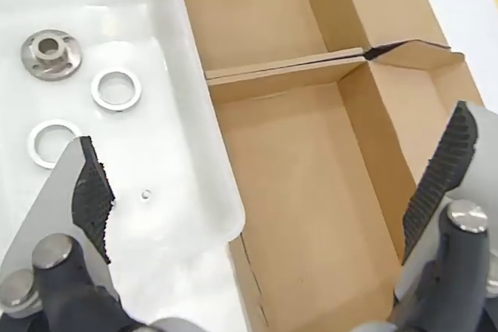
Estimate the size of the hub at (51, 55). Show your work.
True span ≈ 5.2 cm
Edge pixels: (39, 32), (63, 79)
Apparent span = √((63 − 39)² + (79 − 32)²) = 53 px
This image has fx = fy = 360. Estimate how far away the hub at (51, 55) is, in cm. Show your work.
Distance from the camera = focal length × true span / apparent span = 360 × 5.2 / 53 = 35.3 cm
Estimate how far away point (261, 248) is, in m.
0.392
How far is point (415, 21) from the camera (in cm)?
63.1
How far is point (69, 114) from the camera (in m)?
0.366
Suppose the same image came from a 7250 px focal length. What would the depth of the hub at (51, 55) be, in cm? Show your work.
Distance from the camera = focal length × true span / apparent span = 7250 × 5.2 / 53 = 711.3 cm
